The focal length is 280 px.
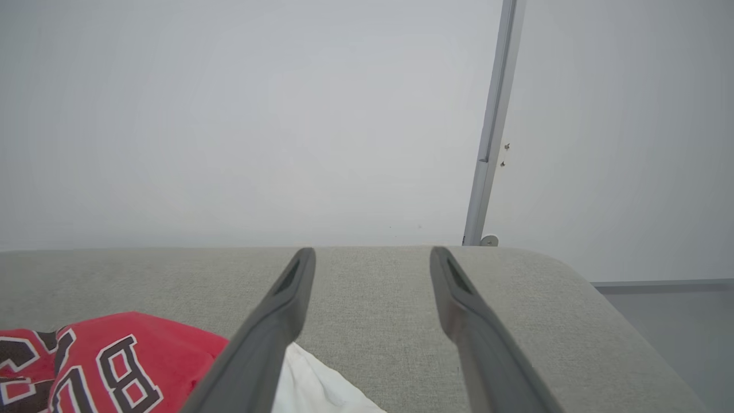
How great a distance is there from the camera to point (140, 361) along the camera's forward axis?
210 mm

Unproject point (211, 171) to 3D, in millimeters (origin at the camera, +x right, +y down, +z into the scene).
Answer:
(-305, -66, 562)

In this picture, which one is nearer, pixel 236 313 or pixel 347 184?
pixel 236 313

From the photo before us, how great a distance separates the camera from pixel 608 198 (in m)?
0.686

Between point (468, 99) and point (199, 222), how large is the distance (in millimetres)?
596

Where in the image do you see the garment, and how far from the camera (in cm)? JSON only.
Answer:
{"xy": [114, 349], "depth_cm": 21.3}

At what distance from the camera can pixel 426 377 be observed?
0.843 feet

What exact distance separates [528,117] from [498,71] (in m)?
0.126

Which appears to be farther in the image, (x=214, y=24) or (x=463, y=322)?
(x=214, y=24)

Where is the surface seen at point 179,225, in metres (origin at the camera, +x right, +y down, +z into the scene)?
(-0.401, 0.044, 0.609)

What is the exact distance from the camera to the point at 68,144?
52.8 cm

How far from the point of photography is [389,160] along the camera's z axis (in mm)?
565

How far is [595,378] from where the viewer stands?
0.255 meters

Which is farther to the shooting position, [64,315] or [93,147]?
[93,147]

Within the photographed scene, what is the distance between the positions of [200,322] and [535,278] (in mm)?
431

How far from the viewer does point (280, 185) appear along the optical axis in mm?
579

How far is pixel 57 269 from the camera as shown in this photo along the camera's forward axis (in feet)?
1.386

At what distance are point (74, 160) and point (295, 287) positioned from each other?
727mm

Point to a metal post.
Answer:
[487, 143]
